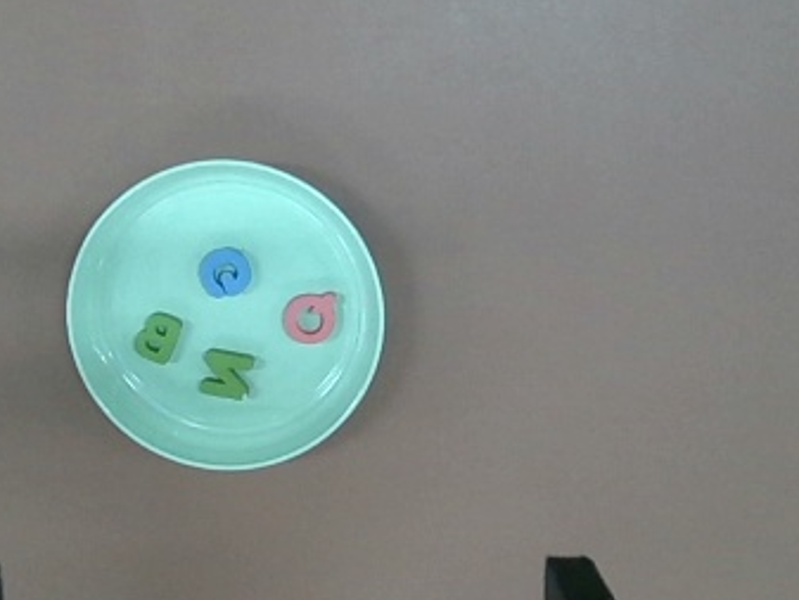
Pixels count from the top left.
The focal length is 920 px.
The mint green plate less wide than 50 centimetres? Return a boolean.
true
